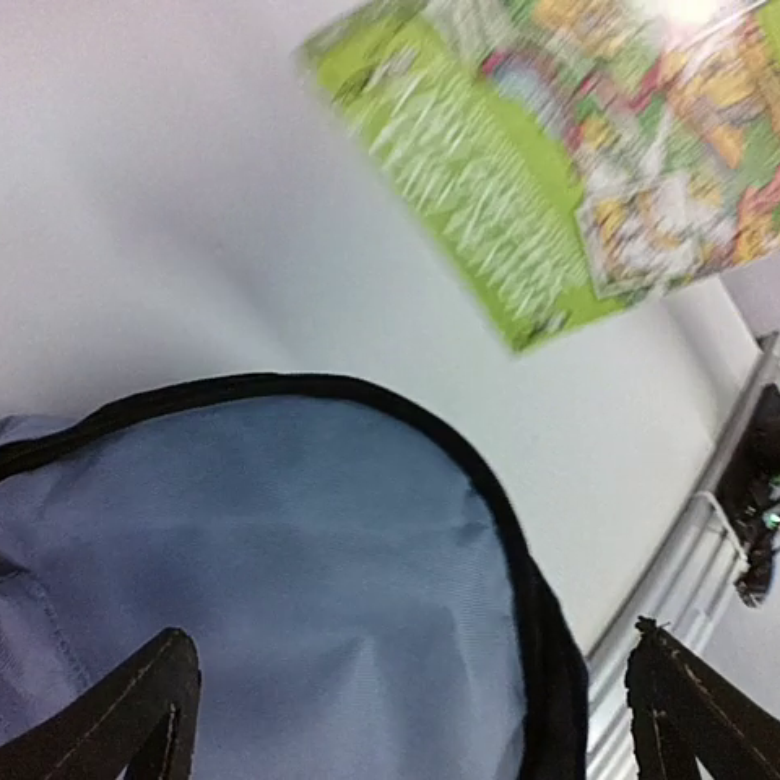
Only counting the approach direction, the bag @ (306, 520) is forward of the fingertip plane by 7 cm.
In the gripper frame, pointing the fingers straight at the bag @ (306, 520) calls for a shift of 4 cm left and 3 cm down.
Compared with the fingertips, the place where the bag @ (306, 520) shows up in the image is higher.
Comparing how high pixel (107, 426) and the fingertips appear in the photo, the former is higher.
